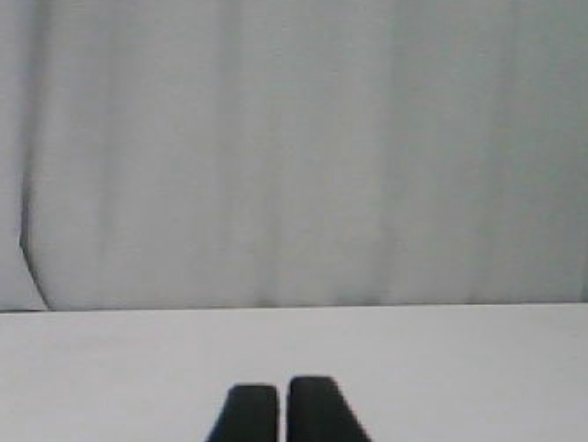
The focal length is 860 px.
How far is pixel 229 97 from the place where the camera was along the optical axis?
2.015ft

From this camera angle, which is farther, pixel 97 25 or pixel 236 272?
pixel 236 272

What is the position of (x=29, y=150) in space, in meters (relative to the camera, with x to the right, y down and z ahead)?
(-0.191, -0.051, 0.623)

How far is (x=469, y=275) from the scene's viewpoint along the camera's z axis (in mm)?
682

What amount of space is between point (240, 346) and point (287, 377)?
0.056 metres

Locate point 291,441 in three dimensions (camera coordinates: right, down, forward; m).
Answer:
(0.000, 0.025, 0.100)

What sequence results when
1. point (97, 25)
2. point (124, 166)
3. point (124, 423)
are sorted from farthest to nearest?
point (124, 166), point (97, 25), point (124, 423)

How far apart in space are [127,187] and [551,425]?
336mm

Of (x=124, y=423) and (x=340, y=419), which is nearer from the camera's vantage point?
(x=340, y=419)

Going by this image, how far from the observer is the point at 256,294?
2.239 ft

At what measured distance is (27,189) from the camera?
24.98 inches

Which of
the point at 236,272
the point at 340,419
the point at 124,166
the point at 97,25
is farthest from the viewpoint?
the point at 236,272

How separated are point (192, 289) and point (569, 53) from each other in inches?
13.00

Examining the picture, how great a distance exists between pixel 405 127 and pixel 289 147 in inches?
3.38

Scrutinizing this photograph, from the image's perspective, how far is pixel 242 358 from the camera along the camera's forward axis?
613mm

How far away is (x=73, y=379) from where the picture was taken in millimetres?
583

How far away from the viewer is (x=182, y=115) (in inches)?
24.34

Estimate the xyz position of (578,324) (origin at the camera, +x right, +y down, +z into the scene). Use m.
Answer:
(0.218, 0.080, 0.663)

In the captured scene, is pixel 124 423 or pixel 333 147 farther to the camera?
pixel 333 147

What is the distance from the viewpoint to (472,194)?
25.61 inches

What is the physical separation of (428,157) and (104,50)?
0.802 feet

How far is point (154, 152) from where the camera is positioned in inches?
24.73

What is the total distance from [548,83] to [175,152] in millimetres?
273
